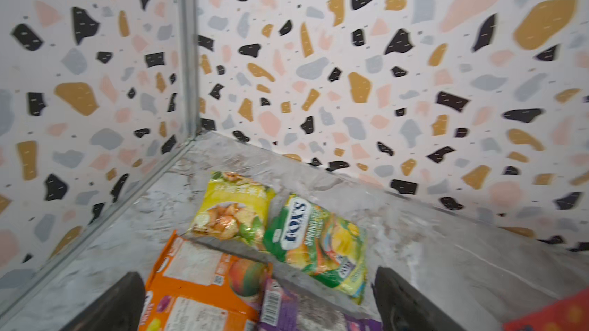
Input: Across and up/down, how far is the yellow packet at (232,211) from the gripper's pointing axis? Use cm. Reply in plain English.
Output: You'd move 4.2 cm left and 14.9 cm down.
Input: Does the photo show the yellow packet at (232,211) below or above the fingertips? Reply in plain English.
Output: In the photo, the yellow packet at (232,211) is above the fingertips.
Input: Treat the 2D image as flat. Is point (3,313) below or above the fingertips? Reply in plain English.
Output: In the 2D image, point (3,313) is below the fingertips.
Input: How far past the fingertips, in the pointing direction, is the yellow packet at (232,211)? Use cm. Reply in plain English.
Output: Roughly 21.3 cm ahead of the tips.
